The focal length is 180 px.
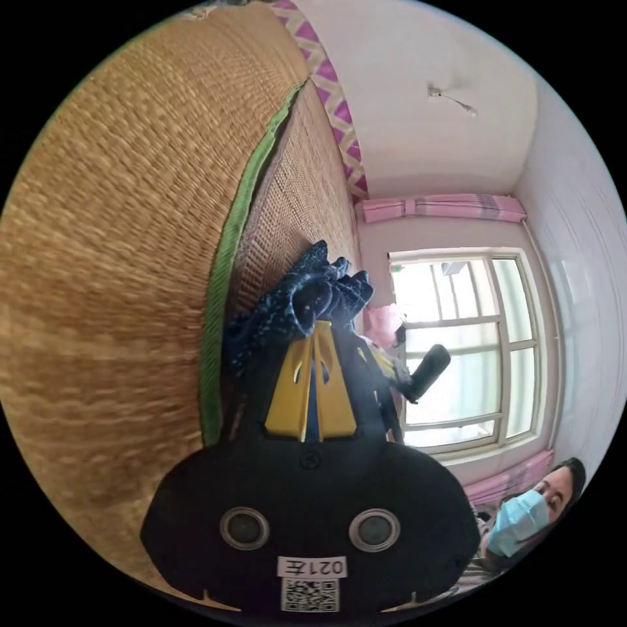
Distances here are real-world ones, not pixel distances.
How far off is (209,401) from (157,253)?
10.2cm

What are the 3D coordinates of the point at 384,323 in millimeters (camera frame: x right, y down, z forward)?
(564, 30, 1485)

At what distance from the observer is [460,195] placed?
1.61 m

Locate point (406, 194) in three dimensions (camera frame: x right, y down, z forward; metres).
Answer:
(1.249, -1.739, 2.047)

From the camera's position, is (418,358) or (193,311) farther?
(418,358)

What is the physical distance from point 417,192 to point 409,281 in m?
1.30

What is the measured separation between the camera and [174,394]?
0.09 m

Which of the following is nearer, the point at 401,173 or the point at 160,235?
the point at 160,235

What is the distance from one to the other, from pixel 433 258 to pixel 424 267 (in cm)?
17.5

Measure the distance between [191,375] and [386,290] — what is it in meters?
2.08

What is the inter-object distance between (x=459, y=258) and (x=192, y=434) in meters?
2.72

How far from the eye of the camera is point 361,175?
1.90 m

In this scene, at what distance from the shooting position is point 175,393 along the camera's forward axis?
0.09 meters

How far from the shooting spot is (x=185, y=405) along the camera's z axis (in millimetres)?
91

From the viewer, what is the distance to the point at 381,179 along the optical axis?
6.290 ft

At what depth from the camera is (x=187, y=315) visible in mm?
101

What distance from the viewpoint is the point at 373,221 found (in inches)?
85.75

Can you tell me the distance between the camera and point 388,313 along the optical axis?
1481mm

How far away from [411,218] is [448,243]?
58.1 centimetres

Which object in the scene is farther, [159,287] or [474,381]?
[474,381]

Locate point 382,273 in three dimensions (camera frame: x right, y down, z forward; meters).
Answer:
(0.756, -0.535, 2.017)
